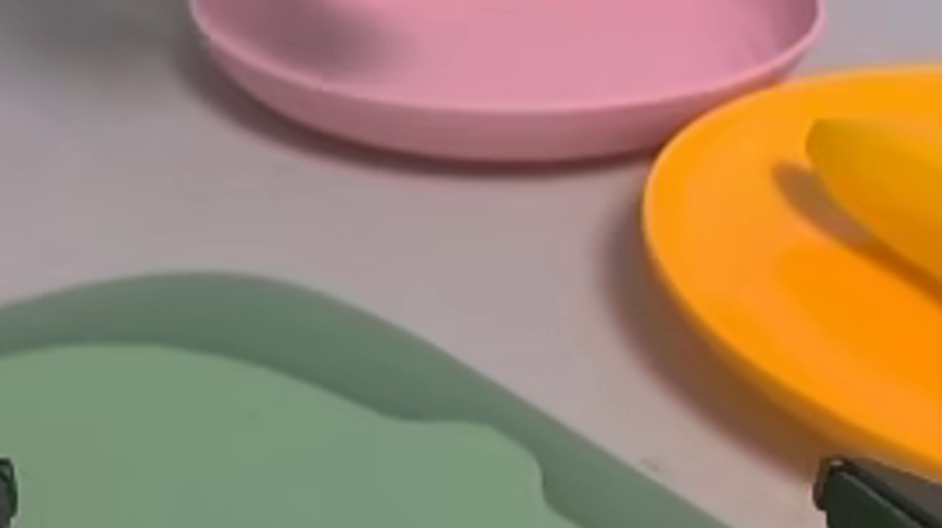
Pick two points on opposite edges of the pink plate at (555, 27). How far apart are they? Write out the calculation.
Real size ~ 18.1 cm
Edges: (201, 27), (817, 27)
Apparent size = 817 - 201 = 616 px
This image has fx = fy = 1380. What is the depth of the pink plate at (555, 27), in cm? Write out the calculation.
Depth = focal length * real size / apparent size = 1380 * 18.1 / 616 = 40.5 cm
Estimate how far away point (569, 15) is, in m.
0.450
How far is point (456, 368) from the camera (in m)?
0.291
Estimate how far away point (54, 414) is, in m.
0.282
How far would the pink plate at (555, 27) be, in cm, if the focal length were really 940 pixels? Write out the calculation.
Depth = focal length * real size / apparent size = 940 * 18.1 / 616 = 27.6 cm
